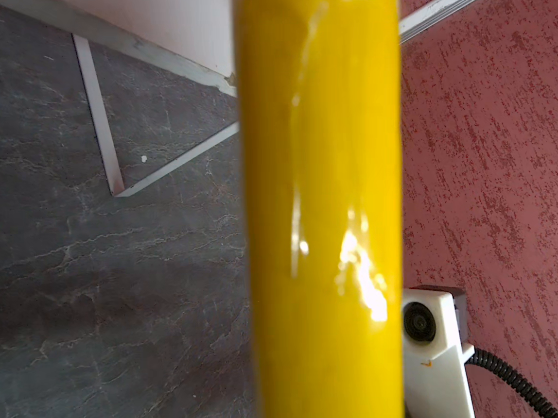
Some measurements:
**Question:** Looking at this photo, would you say the point at <231, 286> is nearer to the camera than the point at <2, 38>?
**Answer:** No.

**Question:** How long would a straight line from the point at <2, 38> to the point at <231, 286> be? Measure in centimeters. Reply in plain English.
**Answer:** The distance of the point at <2, 38> from the point at <231, 286> is about 26.2 centimetres.

**Question:** Next: the point at <73, 407> or the point at <458, 34>, which is closer to the camera? Reply in plain English.
**Answer:** In the comparison between the point at <73, 407> and the point at <458, 34>, the closer to the camera is the point at <73, 407>.

**Question:** Distance of the point at <73, 407> relative to the point at <458, 34>? Measure in centimeters. Reply in plain English.
**Answer:** Straight-line distance, the point at <458, 34> to the point at <73, 407>: 79.4 centimetres.

**Question:** Can you measure the point at <531, 97> to the point at <41, 157>? Measure in centimeters. Reply in plain English.
**Answer:** Between the point at <531, 97> and the point at <41, 157>, the distance is 72.8 centimetres.

